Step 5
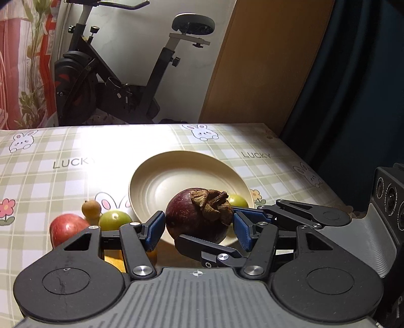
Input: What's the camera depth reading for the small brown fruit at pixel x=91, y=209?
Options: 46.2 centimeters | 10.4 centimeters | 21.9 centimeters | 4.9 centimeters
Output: 21.9 centimeters
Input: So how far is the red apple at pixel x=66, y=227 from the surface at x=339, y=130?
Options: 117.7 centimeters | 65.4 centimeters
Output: 65.4 centimeters
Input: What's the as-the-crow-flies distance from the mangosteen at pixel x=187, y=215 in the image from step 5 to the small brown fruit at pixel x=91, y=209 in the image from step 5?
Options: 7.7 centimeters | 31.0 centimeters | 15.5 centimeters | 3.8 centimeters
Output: 15.5 centimeters
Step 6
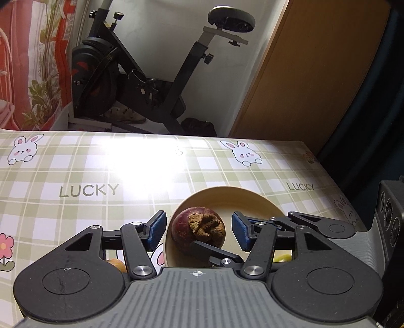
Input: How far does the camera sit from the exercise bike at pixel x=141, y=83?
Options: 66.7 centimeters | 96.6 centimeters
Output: 66.7 centimeters
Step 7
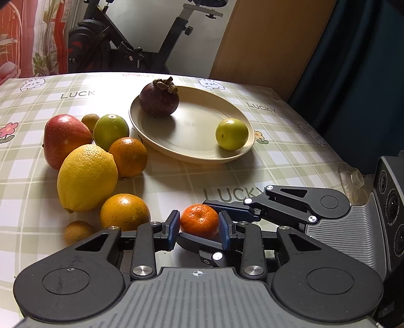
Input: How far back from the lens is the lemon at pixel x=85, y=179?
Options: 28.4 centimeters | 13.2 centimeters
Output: 13.2 centimeters
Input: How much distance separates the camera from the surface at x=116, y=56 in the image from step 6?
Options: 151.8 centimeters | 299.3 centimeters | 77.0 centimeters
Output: 77.0 centimeters
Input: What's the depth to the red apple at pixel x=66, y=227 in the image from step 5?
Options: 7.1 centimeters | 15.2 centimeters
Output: 15.2 centimeters
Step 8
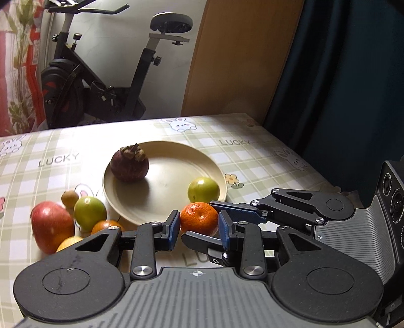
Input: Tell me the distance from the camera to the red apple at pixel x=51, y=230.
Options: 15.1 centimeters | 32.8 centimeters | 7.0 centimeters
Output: 15.1 centimeters
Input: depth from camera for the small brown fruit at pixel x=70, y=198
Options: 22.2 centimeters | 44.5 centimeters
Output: 22.2 centimeters
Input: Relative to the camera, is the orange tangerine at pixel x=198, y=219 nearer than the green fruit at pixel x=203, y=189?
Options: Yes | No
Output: Yes
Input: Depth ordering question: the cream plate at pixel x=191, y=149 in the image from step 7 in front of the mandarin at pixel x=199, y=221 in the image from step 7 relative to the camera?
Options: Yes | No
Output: No
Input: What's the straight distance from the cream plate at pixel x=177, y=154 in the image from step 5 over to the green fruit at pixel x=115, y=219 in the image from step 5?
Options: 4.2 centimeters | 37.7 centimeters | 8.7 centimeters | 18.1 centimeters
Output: 18.1 centimeters
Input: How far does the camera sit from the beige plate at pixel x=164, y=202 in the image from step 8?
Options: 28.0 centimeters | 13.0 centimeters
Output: 28.0 centimeters
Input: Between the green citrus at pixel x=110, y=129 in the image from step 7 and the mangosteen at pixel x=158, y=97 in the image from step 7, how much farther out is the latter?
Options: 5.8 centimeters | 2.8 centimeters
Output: 5.8 centimeters
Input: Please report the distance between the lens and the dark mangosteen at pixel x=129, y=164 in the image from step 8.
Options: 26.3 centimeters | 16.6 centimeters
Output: 26.3 centimeters
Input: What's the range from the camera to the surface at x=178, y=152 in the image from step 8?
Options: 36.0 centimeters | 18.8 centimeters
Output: 36.0 centimeters
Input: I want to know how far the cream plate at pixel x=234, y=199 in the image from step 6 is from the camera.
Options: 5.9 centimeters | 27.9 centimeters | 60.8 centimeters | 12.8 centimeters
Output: 27.9 centimeters
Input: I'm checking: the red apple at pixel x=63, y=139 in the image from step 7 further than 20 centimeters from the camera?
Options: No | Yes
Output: No
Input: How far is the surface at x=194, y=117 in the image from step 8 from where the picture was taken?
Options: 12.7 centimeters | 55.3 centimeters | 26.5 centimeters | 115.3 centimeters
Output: 55.3 centimeters
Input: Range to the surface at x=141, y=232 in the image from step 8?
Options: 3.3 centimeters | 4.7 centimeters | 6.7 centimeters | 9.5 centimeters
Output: 9.5 centimeters
